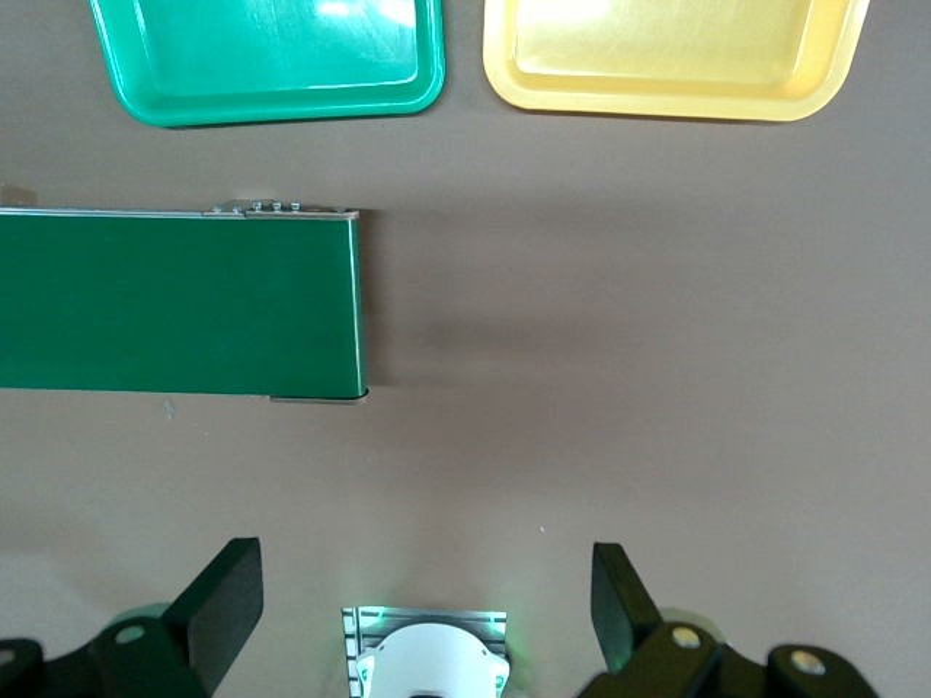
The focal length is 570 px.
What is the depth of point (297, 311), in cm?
44.7
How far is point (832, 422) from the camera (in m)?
0.552
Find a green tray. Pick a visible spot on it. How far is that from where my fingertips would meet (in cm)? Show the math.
Where the fingertips would meet: pixel (432, 556), depth ≈ 16.4 cm
Green tray: pixel (192, 61), depth ≈ 43.6 cm
Forward = object depth - fingertip depth = 43.6 - 16.4 = 27.2 cm
Right of the fingertips ≈ -20.5 cm
Down from the fingertips ≈ -28.6 cm
Total distance = sqrt(forward^2 + right^2 + down^2) = sqrt(27.2^2 + (-20.5)^2 + (-28.6)^2) = 44.5 cm
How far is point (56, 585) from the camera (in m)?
0.674
